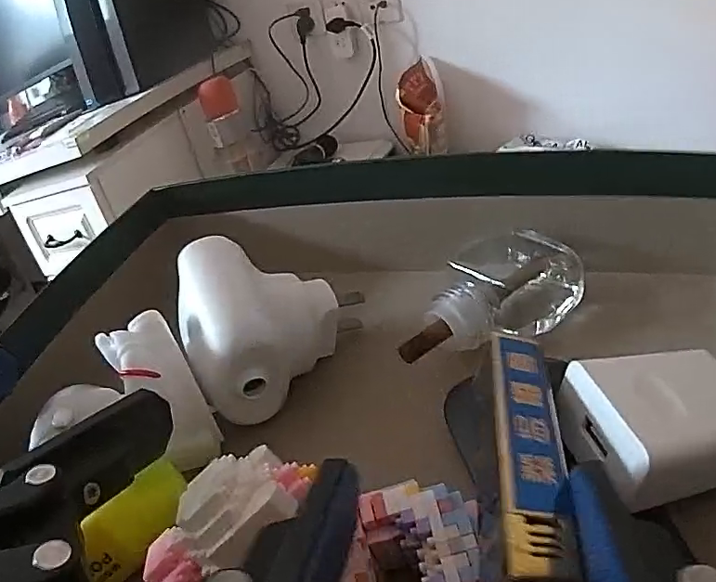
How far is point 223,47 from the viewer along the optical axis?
1.18m

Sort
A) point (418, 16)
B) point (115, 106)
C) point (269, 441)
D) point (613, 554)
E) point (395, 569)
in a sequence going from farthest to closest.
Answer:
point (418, 16), point (115, 106), point (269, 441), point (395, 569), point (613, 554)

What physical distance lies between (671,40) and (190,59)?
0.95 metres

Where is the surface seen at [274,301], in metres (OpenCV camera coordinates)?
(-0.028, 0.003, 0.189)

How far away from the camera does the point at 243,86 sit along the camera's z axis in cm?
120.9

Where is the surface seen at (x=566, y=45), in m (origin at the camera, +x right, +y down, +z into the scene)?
(0.377, -0.477, 0.971)

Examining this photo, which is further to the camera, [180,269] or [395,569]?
[180,269]

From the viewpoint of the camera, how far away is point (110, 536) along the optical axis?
0.15 metres

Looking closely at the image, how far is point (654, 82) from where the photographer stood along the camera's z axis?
93.7 centimetres

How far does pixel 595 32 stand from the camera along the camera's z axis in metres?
0.93

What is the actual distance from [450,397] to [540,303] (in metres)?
0.05

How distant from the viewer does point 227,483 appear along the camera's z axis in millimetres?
133

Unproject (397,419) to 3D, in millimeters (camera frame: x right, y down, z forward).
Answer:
(13, 42, 184)

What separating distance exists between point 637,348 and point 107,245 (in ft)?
0.77

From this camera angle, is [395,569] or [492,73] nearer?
[395,569]

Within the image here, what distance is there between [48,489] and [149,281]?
19.0 centimetres

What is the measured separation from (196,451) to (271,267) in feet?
0.40

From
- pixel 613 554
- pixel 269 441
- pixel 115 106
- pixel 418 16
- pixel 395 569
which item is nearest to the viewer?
pixel 613 554

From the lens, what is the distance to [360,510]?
0.435ft

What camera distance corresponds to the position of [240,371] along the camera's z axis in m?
0.18

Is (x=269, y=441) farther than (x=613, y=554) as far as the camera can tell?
Yes

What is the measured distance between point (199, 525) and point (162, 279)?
7.09 inches

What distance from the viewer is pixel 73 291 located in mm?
237
